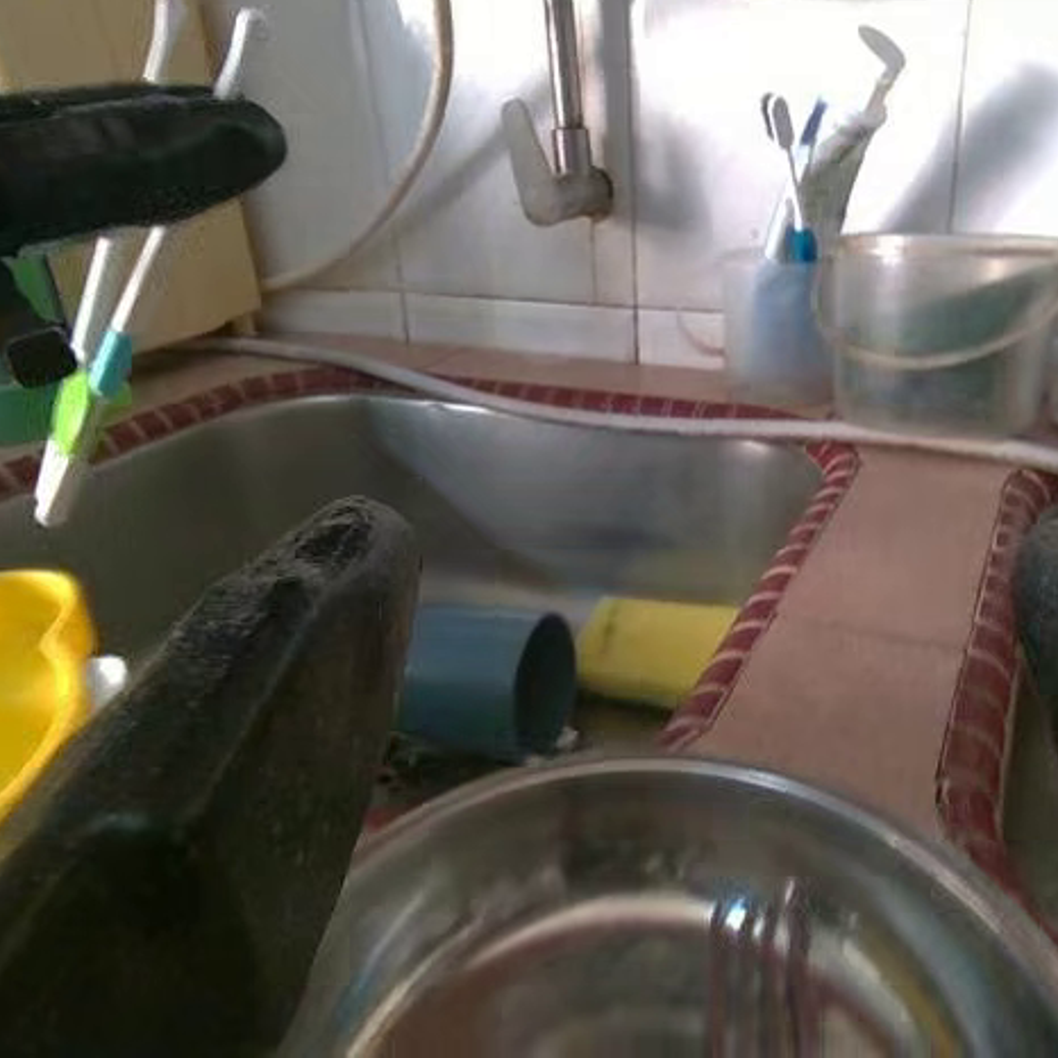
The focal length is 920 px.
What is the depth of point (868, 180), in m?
0.500
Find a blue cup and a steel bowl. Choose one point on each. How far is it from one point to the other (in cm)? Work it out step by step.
Blue cup: pixel (491, 684), depth ~ 44.4 cm
Steel bowl: pixel (611, 909), depth ~ 19.0 cm
Offset across the image ~ 6.6 cm
Depth offset = 44.4 - 19.0 = 25.4 cm
Total distance = sqrt(offset across the image**2 + depth offset**2) = sqrt(6.6**2 + 25.4**2) = 26.2 cm
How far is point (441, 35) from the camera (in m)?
0.502
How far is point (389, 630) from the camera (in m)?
0.089
